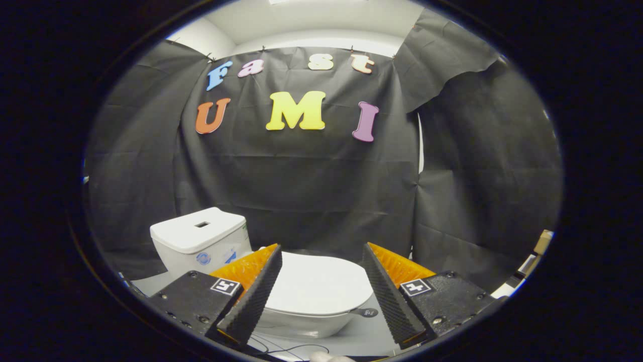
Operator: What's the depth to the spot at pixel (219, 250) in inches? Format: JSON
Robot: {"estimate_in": 15.0}
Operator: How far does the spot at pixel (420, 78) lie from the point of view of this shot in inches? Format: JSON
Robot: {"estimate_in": 24.6}
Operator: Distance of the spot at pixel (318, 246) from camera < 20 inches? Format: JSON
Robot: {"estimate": false}
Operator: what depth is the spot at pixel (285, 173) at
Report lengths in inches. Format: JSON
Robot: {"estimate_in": 39.8}
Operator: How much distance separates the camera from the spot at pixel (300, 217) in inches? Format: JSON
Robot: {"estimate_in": 41.6}
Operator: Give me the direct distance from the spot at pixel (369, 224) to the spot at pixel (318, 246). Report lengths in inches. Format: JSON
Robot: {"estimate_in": 16.0}
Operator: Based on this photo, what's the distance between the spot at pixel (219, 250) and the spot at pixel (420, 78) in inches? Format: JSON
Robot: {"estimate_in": 52.3}
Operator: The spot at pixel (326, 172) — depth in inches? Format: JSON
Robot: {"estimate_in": 40.0}
